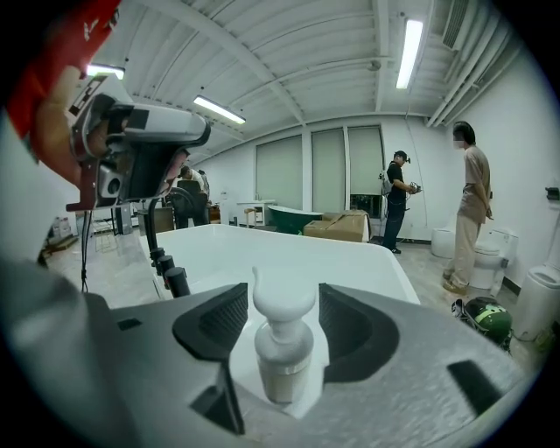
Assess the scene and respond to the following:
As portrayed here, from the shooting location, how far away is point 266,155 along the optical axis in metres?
3.683

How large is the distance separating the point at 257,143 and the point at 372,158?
317.6cm

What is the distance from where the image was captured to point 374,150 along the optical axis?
92.60 inches

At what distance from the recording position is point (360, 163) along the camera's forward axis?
254.8cm

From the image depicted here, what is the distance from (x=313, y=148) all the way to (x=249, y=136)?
1940 millimetres

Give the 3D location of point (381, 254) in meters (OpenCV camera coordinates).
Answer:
(0.442, 0.149, 0.500)

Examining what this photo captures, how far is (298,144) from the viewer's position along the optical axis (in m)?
3.172

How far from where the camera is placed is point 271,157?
3602mm

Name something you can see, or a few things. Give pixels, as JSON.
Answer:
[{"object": "white pump bottle", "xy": [282, 359]}]

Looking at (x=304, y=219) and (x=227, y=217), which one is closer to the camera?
(x=304, y=219)

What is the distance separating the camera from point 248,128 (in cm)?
325.4

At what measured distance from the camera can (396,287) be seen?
0.298 metres

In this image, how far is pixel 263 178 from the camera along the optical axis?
150.34 inches

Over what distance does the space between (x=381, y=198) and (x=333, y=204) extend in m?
1.062

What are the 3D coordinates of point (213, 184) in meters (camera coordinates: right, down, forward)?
(-2.786, -1.487, 4.917)

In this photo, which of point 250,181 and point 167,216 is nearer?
point 167,216

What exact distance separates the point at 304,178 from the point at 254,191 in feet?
5.373

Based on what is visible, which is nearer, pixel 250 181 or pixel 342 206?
pixel 342 206
